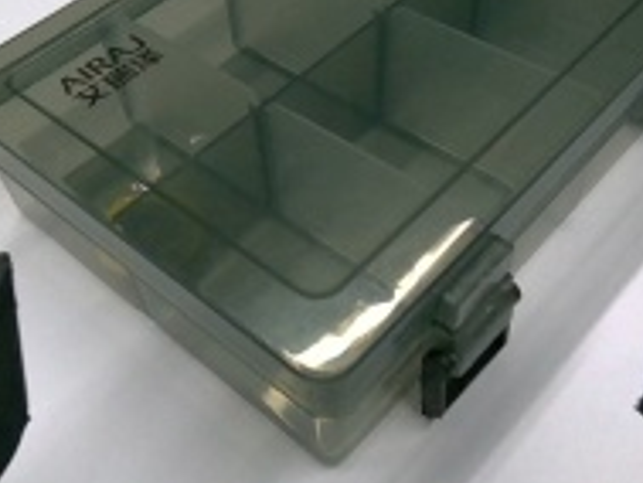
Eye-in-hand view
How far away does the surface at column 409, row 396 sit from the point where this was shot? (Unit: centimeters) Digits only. 17.5
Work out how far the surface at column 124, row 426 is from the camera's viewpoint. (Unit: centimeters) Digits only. 17.3
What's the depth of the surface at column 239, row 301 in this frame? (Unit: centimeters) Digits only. 14.1
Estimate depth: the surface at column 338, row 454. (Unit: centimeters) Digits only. 16.1
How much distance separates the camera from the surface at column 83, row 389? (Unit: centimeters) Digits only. 18.0
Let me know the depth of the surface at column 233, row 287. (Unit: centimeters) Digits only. 14.3
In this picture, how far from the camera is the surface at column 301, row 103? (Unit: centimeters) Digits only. 19.2
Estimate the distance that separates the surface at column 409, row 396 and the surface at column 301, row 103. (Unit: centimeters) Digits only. 7.9
